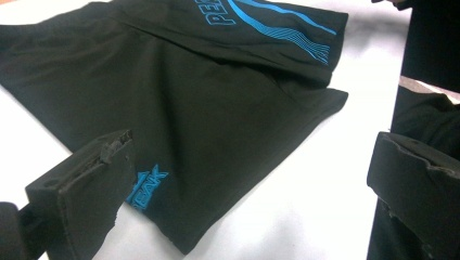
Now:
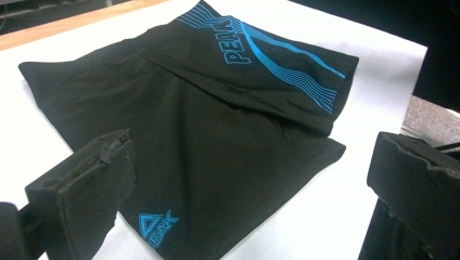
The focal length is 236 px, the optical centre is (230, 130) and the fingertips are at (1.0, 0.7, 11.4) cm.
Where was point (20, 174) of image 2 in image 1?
out of view
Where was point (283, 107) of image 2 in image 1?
[276, 59]
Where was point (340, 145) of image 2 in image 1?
[341, 93]
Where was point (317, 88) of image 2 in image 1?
[309, 43]
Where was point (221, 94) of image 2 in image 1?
[206, 51]
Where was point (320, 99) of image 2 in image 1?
[314, 52]
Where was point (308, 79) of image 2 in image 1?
[299, 35]
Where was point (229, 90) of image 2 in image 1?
[214, 46]
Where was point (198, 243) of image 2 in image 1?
[195, 199]
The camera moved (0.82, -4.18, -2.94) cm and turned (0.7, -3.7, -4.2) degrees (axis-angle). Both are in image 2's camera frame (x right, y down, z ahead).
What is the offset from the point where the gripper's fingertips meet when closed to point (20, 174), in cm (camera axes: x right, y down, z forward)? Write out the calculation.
In image 1: out of view, so can't triangulate
Depth by eye ≈ 21.0 cm
Right of the camera ≈ -18.9 cm
Down from the camera ≈ 4.0 cm
From the fingertips = (right, down, depth) − fingertips = (-18.9, 4.0, 21.0) − (1.0, 0.7, 11.4) = (-19.9, 3.3, 9.6) cm
Between the fingers? no
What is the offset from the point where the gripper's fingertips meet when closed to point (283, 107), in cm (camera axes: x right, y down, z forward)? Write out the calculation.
In image 1: (276, 59)
Lens distortion: small
With the camera's turn undone = (276, 59) rotated by (-0.7, 3.7, 4.2) degrees = (297, 65)
Parallax in y = 65 − 107 = -42 px
Pixels from centre = 65 − 130 = -65 px
Depth = (focal length × move down − pixels from centre × move ahead) / parallax = (236 × (-4.18) − (-65) × (-2.94)) / (-42) = (-986.48 − 191.1) / (-42) = -1177.58 / (-42) = 28.0 cm
Right of the camera = (x − centre x) × depth / focal length = (283 − 230) × 28.0 / 236 = 6.3 cm
Down from the camera = (y − centre y) × depth / focal length = (107 − 130) × 28.0 / 236 = -2.7 cm
From the fingertips = (right, down, depth) − fingertips = (6.3, -2.7, 28.0) − (1.0, 0.7, 11.4) = (5.3, -3.4, 16.6) cm
Between the fingers? no
